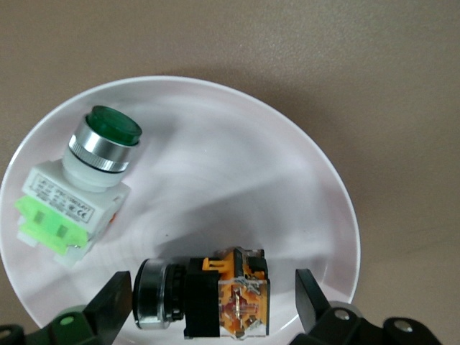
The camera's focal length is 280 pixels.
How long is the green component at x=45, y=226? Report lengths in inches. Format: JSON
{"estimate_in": 1.4}

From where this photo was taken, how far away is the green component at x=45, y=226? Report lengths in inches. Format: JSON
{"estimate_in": 5.0}

